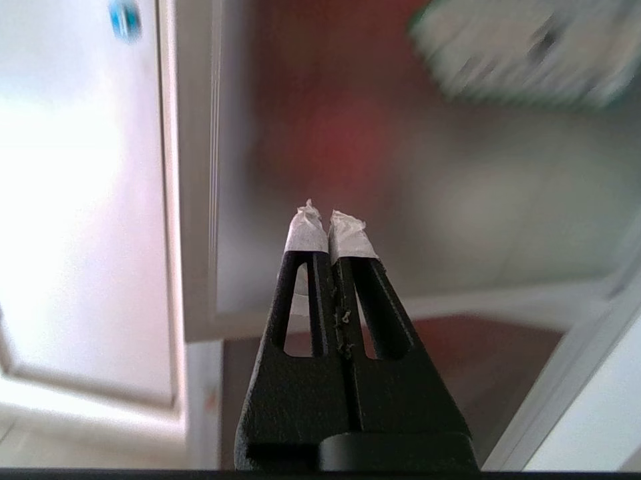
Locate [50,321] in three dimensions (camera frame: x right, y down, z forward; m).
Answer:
(-0.737, 0.221, 1.119)

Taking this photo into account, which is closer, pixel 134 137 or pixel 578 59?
pixel 578 59

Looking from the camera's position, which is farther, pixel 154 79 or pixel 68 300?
pixel 68 300

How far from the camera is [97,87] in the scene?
79.9 cm

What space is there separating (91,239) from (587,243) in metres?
0.966

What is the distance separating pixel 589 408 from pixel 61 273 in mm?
1140

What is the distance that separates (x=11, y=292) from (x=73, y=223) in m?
0.330

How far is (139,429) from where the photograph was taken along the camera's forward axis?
126.2cm

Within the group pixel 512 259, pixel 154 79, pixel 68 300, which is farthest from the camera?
pixel 68 300

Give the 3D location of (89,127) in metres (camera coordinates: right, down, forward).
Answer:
(-0.468, -0.230, 0.840)

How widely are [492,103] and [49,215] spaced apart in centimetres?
95.2

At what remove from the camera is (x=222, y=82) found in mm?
335

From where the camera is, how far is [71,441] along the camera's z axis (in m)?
1.281

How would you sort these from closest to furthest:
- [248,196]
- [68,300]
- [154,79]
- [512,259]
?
[248,196]
[512,259]
[154,79]
[68,300]

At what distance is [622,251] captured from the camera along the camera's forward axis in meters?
0.605

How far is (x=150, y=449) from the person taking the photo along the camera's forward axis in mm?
1292

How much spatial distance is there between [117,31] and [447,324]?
769mm

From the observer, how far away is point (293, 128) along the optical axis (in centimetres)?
38.1

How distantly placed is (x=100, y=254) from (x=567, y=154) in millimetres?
951

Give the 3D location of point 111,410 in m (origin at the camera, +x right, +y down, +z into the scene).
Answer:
(-0.620, 0.507, 1.231)

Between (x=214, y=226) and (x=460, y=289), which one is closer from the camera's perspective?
(x=214, y=226)

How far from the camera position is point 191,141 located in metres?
0.348

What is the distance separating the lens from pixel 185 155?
1.153ft
